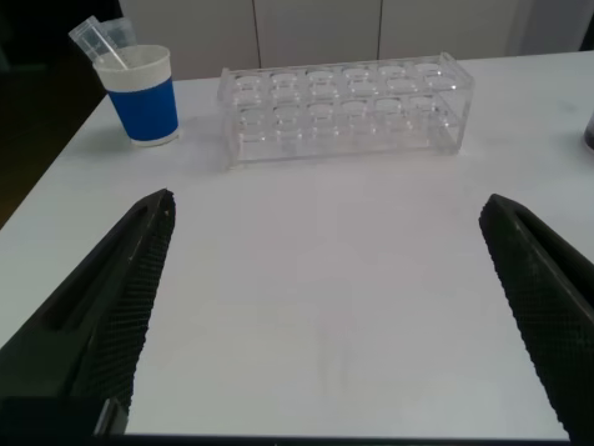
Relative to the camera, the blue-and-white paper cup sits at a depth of 40.5 cm.
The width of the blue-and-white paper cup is 6.4 cm.
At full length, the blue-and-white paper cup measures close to 10.7 cm.
